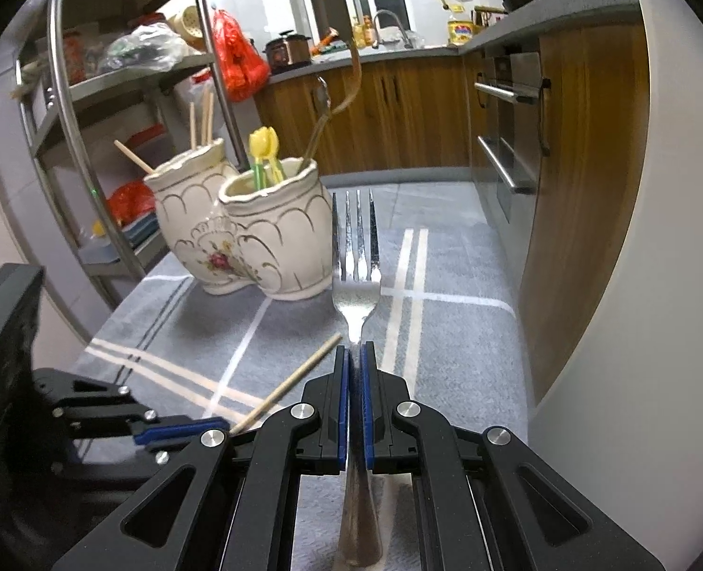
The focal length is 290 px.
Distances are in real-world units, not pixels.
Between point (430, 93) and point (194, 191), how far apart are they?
1472mm

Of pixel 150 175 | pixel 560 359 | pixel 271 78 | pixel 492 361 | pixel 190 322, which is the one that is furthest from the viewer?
pixel 271 78

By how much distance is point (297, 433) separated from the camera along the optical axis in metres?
0.071

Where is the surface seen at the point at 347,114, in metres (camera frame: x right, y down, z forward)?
(-0.023, -0.938, 1.398)

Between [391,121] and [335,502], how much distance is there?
1619 mm

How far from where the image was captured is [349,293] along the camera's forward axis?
0.152 m

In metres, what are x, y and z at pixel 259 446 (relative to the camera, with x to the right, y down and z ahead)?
(-0.024, 0.041, 0.064)

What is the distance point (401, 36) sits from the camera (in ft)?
4.381

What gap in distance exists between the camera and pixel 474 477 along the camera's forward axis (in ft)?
0.200

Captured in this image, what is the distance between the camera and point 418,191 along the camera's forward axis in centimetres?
150.4

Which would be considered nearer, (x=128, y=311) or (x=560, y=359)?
(x=128, y=311)

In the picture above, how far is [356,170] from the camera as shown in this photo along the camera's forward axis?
1.631 metres

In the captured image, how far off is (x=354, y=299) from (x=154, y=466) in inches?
5.44

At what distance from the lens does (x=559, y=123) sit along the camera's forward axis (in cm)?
32.3

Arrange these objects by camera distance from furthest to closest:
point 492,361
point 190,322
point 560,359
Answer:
point 560,359
point 190,322
point 492,361

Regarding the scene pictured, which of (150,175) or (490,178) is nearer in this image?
(150,175)

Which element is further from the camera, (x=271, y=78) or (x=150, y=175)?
(x=271, y=78)

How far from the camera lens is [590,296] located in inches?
11.60

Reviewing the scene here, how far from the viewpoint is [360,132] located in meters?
1.457

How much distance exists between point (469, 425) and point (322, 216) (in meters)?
0.166

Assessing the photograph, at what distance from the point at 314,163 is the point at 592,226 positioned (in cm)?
35.4

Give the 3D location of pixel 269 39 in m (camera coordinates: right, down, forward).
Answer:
(-0.568, -1.670, 1.390)

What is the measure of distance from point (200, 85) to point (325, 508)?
1193mm
